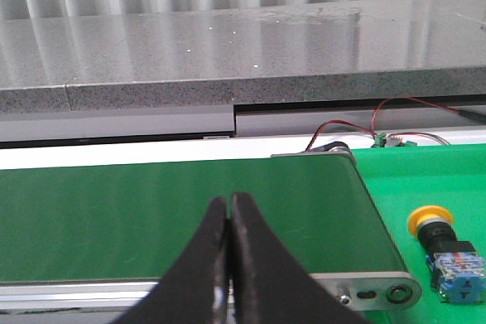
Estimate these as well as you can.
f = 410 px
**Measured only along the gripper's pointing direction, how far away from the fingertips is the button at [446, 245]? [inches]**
6.8 in.

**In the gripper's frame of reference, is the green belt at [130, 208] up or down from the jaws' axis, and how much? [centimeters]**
11.7 cm down.

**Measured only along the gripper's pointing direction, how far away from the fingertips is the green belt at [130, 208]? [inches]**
7.4 in.

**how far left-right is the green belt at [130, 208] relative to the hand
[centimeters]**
8.3 cm left.

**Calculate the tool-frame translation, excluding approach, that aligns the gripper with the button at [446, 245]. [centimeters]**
17.0 cm right; 13.9 cm down.

